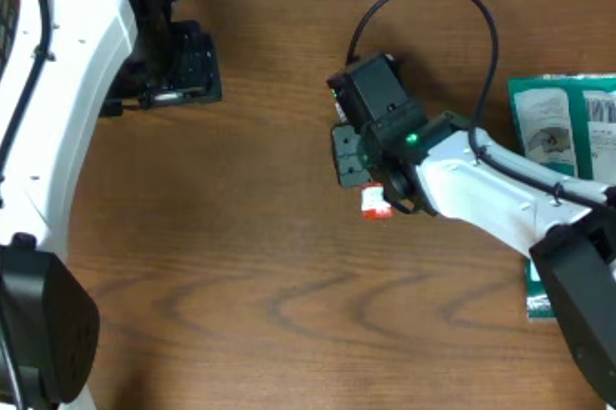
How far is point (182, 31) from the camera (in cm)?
71.5
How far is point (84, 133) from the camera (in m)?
0.510
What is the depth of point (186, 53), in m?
0.709
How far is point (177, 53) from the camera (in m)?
0.704
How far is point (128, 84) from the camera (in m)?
0.690
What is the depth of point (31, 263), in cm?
43.1
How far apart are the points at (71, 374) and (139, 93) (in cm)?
27.9
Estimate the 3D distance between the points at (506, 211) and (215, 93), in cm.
28.2
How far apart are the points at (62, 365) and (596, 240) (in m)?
0.331
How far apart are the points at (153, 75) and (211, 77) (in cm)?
6.3
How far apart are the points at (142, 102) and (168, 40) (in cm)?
7.0
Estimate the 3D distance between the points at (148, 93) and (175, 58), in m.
0.037
